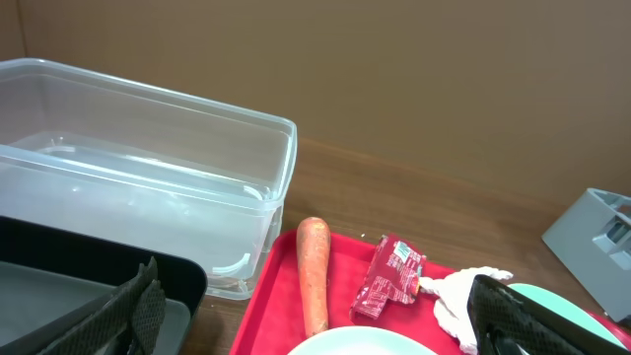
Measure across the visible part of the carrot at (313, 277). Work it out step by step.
Actual span ≈ 2.5 cm
Opposite edges: (299, 277), (325, 277)
Span in the image = 325 - 299 = 26 px
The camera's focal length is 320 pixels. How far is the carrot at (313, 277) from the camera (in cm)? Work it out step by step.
Distance = focal length × actual span / span in the image = 320 × 2.5 / 26 = 30.8 cm
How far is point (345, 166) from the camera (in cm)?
56.6
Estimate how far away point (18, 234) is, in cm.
24.5
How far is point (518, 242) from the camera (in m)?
0.494
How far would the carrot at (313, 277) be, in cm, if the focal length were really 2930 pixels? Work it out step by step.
Distance = focal length × actual span / span in the image = 2930 × 2.5 / 26 = 281.7 cm
